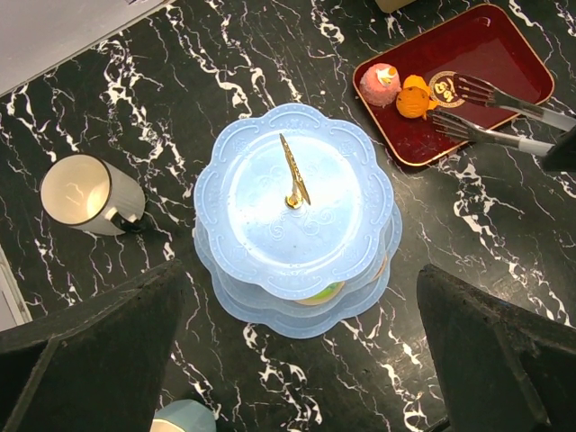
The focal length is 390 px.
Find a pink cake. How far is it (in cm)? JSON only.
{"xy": [381, 81], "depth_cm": 51.7}
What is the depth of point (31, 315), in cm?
52.1
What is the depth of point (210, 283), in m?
0.515
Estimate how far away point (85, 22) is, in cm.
58.2
